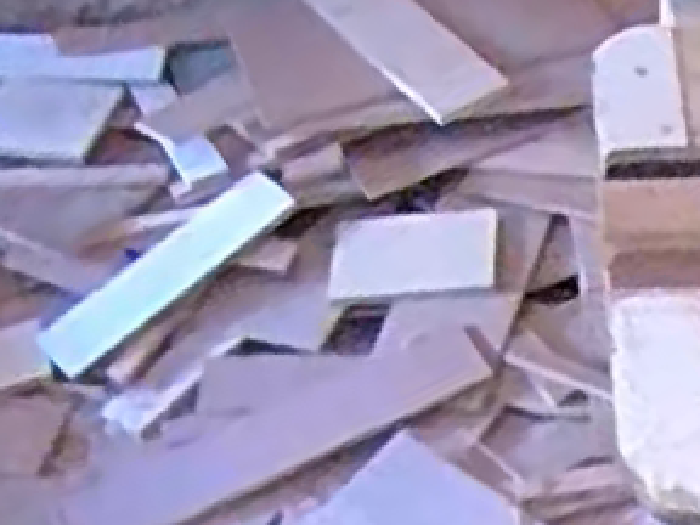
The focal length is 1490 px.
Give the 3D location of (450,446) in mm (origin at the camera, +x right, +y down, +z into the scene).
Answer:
(137, 250, 2034)

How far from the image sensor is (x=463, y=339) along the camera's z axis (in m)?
2.14

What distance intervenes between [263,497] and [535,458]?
1.195 ft

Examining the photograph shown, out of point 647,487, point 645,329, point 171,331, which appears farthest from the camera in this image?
point 171,331

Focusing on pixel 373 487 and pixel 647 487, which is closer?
pixel 647 487

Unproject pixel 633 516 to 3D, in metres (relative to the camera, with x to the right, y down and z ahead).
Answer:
(0.363, 0.327, 1.893)

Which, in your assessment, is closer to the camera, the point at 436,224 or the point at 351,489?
the point at 351,489

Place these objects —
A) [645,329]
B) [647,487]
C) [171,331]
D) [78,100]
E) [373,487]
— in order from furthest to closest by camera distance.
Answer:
[78,100] → [171,331] → [373,487] → [645,329] → [647,487]

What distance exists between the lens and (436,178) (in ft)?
7.79

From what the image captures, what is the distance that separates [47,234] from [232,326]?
34.0 centimetres

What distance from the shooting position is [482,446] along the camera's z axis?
79.39 inches

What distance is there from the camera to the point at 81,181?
94.62 inches

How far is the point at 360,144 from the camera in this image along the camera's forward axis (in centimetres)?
237.4

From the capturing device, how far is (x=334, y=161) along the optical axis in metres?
2.37

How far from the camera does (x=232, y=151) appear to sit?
234.6 cm

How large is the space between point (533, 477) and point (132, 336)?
2.126 ft

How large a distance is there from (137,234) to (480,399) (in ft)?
1.93

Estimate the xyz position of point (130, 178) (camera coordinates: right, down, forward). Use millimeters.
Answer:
(-342, -131, 2389)

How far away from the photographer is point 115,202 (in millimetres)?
2386

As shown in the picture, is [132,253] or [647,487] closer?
[647,487]

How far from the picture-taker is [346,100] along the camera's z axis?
93.90 inches

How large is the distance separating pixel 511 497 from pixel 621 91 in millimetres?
773

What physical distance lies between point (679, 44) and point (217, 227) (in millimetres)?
1127
